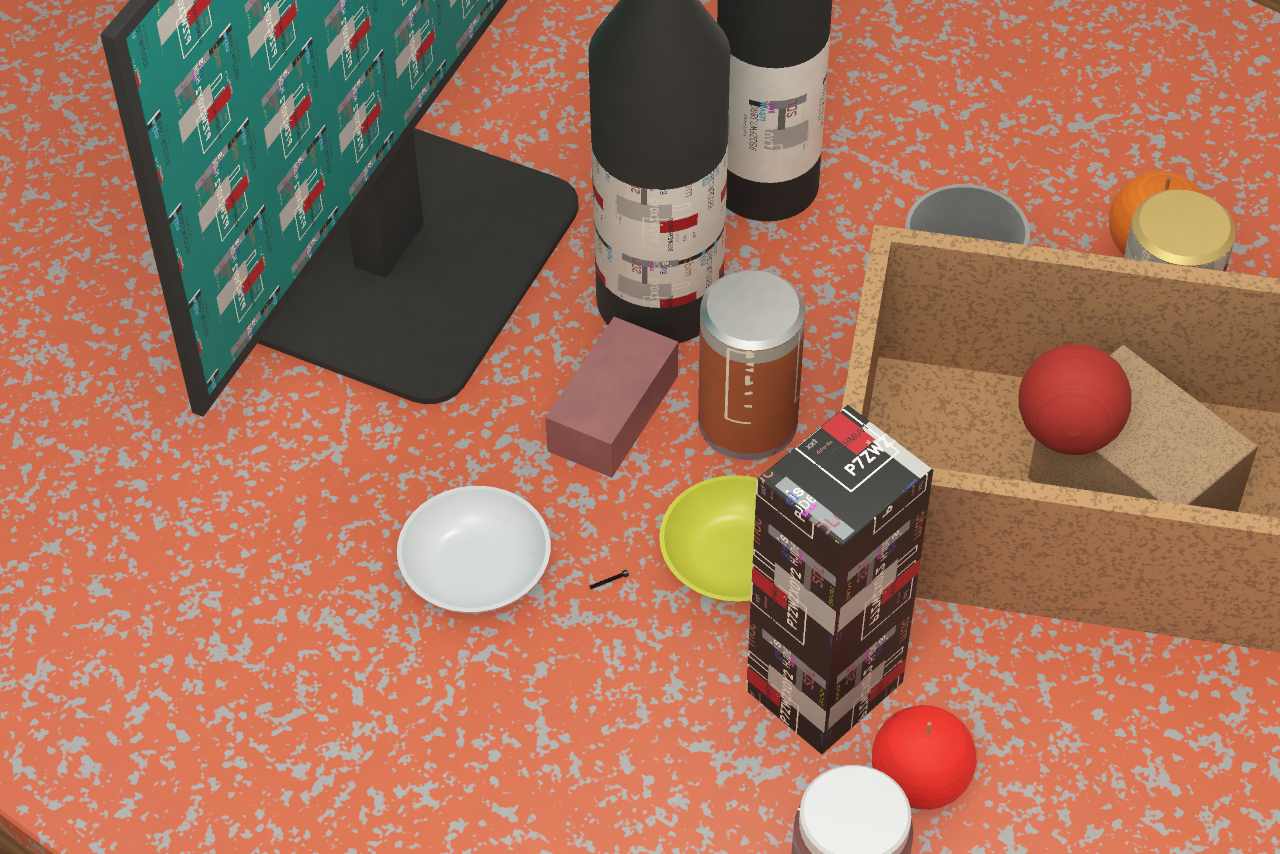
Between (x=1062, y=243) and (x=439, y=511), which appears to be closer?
(x=439, y=511)

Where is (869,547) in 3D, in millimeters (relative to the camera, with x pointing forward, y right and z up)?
(1359, 125, -66)

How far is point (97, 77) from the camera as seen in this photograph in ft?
6.110

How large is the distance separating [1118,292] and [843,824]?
0.431 metres

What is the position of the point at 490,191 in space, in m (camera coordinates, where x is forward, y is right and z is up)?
(1.775, -0.106, 0.168)

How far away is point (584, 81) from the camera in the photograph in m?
1.856

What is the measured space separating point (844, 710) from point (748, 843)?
0.097m

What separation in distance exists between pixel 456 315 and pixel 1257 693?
1.920ft

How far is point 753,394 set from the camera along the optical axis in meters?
1.579

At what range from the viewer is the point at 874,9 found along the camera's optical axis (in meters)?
1.901

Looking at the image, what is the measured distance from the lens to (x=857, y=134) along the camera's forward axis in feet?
5.973

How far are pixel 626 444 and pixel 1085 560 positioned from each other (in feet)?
1.027

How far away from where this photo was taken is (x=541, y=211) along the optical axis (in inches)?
69.41

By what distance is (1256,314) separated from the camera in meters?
1.586

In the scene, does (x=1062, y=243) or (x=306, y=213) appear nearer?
(x=306, y=213)

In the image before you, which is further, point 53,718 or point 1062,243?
point 1062,243

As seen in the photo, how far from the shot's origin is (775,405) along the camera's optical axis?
159.4 centimetres
